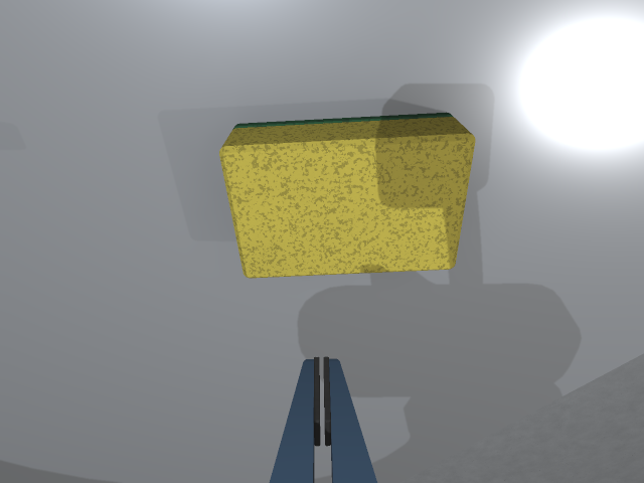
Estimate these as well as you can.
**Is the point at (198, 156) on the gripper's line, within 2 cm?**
nope

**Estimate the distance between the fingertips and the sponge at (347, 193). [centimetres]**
8.4 cm

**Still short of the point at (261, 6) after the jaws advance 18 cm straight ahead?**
nope

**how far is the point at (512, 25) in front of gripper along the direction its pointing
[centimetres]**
11.6 cm

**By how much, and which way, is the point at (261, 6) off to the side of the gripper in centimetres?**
2.2 cm to the left

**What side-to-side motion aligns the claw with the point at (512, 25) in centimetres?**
7.7 cm to the right

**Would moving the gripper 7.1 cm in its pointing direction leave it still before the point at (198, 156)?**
yep

